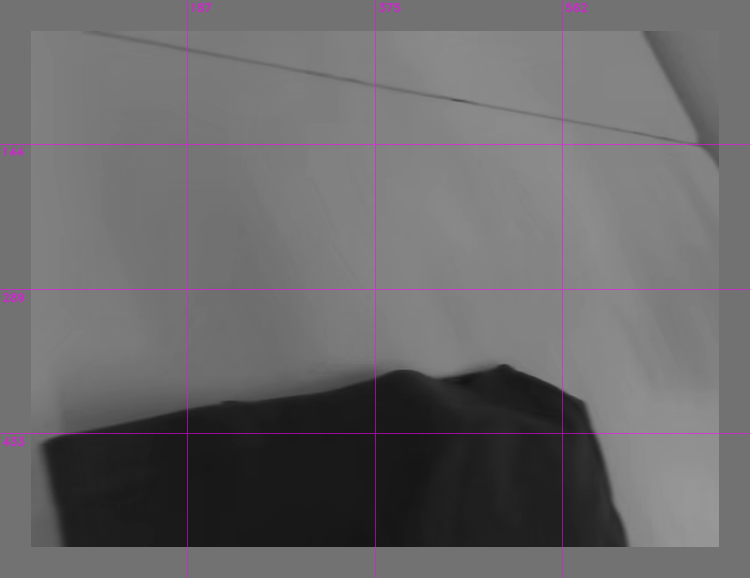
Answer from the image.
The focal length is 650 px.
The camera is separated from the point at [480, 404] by 32.1 centimetres.
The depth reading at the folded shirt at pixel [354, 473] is 25.9 centimetres.
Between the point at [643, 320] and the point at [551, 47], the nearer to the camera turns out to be the point at [643, 320].
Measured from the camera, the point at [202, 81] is 35.5 centimetres away.
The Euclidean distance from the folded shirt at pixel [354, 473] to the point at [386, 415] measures 3.9 centimetres.
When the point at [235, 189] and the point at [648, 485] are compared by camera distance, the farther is the point at [648, 485].
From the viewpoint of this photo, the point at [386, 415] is 29.2 centimetres away.
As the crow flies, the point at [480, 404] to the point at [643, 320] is 26.5 centimetres.
